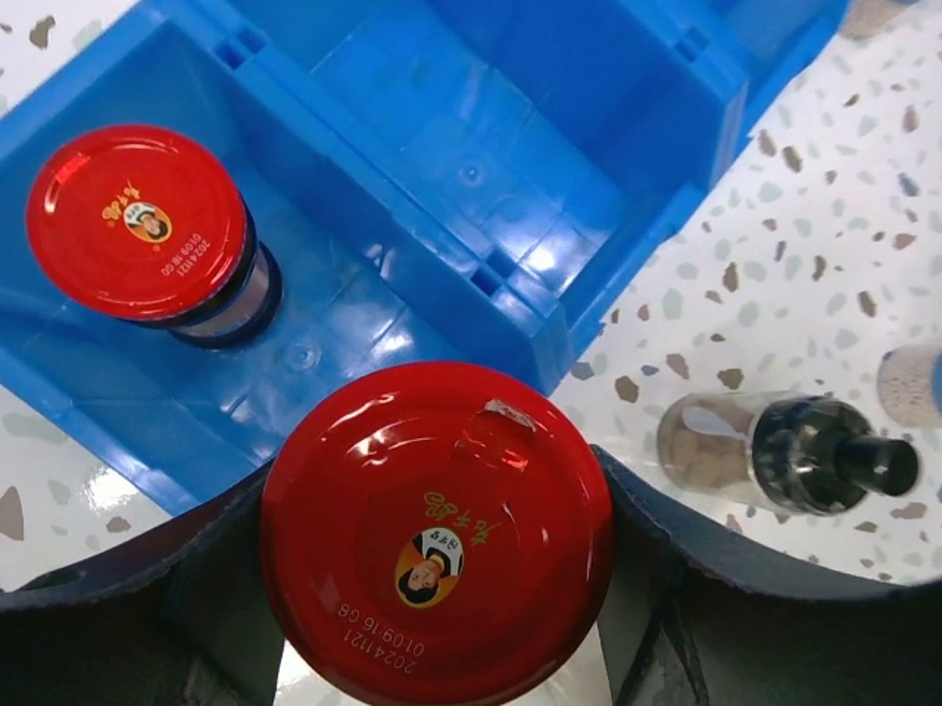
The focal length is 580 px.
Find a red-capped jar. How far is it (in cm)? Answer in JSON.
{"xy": [436, 506], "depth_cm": 10.3}
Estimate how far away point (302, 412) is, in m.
0.32
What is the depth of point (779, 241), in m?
0.41
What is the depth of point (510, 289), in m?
0.24
